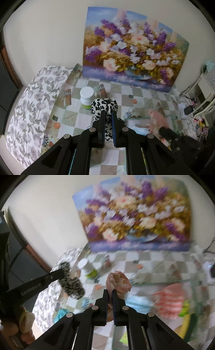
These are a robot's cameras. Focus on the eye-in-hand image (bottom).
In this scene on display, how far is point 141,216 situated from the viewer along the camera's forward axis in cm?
31.0

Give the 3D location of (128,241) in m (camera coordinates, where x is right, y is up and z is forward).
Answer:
(0.105, 0.108, 0.413)

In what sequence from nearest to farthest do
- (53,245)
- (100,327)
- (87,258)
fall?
1. (100,327)
2. (87,258)
3. (53,245)

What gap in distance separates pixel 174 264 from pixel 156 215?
0.232 meters

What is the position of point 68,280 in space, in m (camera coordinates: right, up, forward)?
(-0.078, -0.034, 0.149)

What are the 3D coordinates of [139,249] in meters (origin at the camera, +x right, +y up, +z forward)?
(0.169, 0.073, 0.413)

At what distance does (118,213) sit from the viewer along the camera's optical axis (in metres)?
0.340

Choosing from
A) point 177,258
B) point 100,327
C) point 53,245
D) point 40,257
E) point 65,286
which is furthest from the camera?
point 40,257

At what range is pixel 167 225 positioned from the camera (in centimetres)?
28.1

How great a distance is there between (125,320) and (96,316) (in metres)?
0.029

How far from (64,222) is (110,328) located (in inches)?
27.65

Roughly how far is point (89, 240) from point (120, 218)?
22.2 centimetres

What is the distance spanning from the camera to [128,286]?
135 millimetres

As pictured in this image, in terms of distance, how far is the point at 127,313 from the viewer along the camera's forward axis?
68 mm

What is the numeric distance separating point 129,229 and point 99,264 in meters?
0.240

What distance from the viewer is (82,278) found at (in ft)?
1.372

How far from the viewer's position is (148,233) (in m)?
0.347

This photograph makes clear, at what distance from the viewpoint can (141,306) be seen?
0.209m

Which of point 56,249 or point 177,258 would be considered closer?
point 177,258

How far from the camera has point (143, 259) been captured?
0.362 meters

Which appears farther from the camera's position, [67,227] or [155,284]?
[67,227]

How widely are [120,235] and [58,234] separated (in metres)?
0.573
